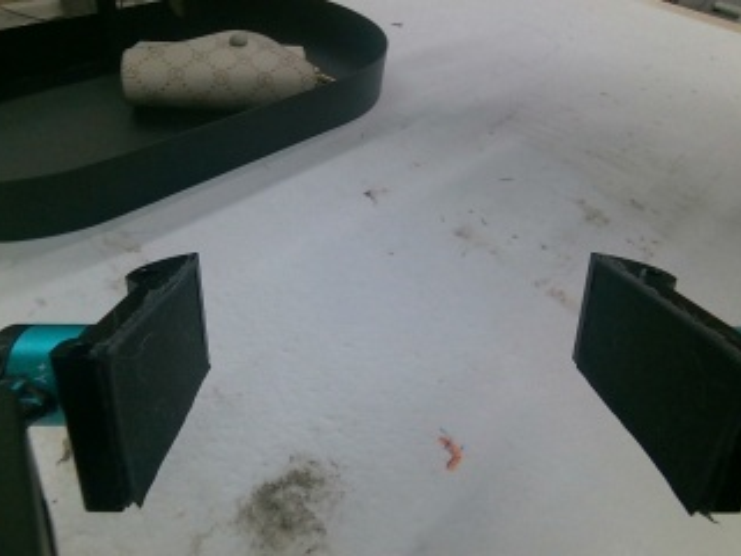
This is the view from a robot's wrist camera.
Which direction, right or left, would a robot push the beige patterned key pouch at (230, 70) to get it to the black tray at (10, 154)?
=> Left
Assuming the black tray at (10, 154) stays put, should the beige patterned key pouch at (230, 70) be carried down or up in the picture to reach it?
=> Down
